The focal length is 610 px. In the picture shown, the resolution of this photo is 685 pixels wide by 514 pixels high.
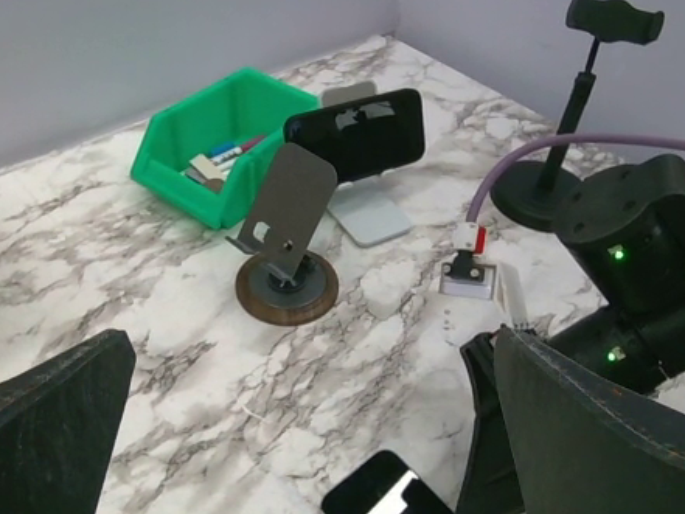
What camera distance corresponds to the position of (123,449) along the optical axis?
0.434 metres

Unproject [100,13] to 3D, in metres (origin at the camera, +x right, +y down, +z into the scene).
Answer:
(-0.255, -0.256, 0.639)

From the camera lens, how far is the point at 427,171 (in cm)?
70.8

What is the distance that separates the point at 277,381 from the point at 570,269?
0.318 meters

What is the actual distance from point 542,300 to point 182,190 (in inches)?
14.18

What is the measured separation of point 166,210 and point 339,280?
0.197 meters

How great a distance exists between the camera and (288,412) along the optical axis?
467 mm

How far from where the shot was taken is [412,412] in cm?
47.6

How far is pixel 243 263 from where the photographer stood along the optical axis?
1.897 ft

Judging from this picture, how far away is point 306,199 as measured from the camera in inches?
19.11

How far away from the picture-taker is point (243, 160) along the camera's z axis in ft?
1.848

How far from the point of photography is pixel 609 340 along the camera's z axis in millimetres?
338

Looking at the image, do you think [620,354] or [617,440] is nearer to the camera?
[617,440]

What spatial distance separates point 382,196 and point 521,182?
0.522 feet

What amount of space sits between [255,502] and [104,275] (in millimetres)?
258

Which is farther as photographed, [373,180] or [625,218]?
[373,180]

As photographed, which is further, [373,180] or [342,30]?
[342,30]

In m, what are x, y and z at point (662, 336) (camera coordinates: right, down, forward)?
(0.170, 0.042, 0.321)

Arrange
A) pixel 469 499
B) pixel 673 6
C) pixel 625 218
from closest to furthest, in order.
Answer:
pixel 625 218 → pixel 469 499 → pixel 673 6

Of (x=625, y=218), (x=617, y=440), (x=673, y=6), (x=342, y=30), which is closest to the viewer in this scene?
(x=617, y=440)

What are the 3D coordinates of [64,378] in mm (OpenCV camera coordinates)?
(-52, 23, 112)

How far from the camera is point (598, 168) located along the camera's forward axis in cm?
74.3

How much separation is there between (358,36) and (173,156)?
426 mm
